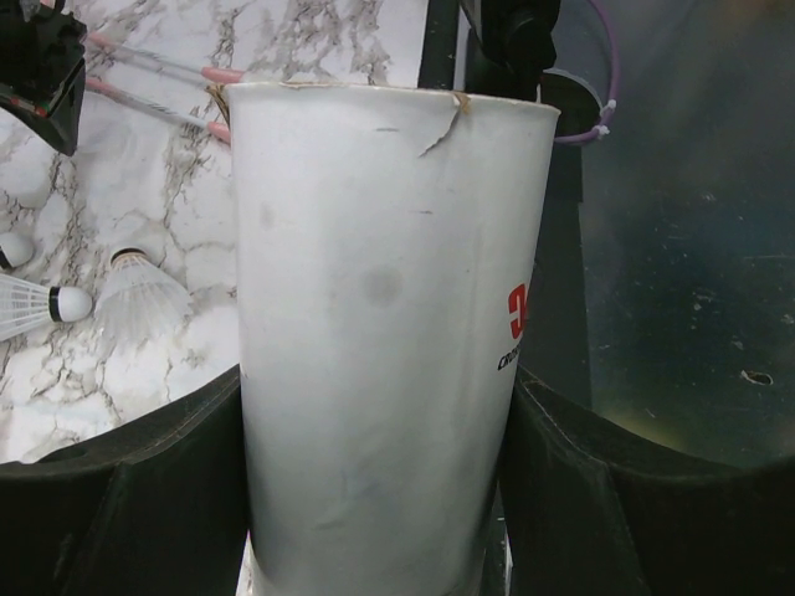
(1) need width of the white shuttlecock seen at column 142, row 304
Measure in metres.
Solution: I'd put it at 0.057 metres.
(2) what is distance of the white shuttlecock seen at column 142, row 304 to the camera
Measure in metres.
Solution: Roughly 0.374 metres from the viewpoint.
